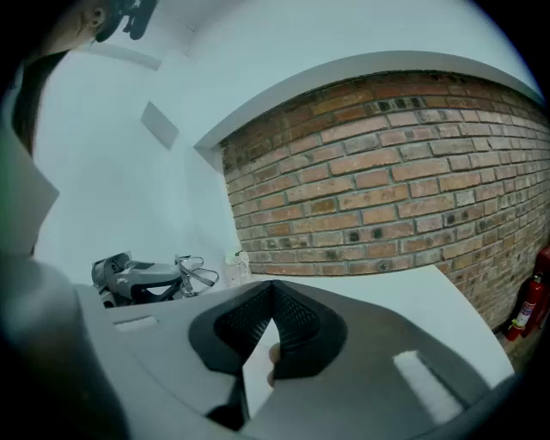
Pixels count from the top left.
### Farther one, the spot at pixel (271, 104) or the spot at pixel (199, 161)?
the spot at pixel (199, 161)

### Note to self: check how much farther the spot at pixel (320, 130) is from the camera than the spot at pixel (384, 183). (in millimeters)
60 mm

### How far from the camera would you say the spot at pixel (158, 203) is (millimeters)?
427 mm

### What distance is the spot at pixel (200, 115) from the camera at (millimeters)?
425 mm

